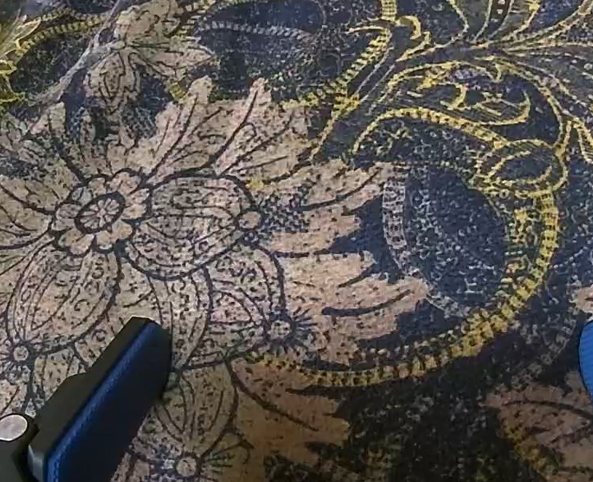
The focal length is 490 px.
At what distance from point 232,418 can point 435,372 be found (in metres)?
0.044

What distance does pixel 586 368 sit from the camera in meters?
0.089

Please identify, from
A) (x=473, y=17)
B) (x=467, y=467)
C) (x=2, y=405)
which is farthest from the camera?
(x=473, y=17)

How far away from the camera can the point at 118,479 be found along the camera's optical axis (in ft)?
0.319

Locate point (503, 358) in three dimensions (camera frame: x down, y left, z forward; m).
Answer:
(0.026, -0.043, 0.096)

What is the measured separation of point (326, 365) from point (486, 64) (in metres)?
0.096

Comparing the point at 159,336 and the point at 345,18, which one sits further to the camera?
the point at 345,18

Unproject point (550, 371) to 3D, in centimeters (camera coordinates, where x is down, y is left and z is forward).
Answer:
(2.9, -5.3, 9.2)

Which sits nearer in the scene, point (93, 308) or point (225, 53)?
point (93, 308)

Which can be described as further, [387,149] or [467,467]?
[387,149]

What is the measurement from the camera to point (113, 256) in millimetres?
128

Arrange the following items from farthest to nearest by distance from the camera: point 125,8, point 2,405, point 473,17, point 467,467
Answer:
point 125,8 > point 473,17 > point 2,405 > point 467,467

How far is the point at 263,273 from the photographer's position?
117 millimetres

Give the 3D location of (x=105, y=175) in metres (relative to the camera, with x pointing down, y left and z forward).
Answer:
(-0.018, 0.060, 0.143)

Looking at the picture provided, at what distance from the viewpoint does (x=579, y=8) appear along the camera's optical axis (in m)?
0.127

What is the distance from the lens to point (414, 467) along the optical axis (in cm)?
9.0

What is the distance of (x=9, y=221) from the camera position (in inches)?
5.46

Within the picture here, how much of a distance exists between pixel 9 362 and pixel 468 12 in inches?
6.84

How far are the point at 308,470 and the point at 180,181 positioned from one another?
0.083 m

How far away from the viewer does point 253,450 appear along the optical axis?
9.7 centimetres

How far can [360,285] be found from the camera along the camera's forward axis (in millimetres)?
111

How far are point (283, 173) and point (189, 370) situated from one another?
0.056 metres

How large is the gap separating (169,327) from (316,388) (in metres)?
0.038
